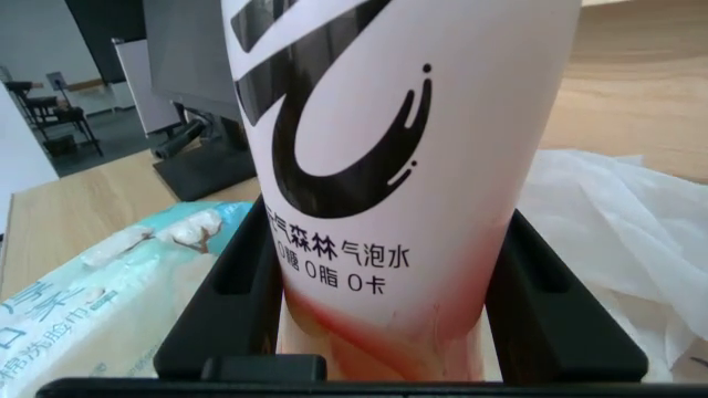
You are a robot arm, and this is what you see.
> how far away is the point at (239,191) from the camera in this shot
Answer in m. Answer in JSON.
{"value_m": 0.443}
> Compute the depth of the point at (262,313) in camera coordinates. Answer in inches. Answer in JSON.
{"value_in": 3.1}
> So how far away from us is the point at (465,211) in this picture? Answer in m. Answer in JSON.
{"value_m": 0.068}
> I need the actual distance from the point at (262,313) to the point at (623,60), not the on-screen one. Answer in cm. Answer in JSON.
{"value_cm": 37.1}
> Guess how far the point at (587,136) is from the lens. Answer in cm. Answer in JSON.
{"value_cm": 35.6}
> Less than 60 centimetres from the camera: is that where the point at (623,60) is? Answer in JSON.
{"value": true}
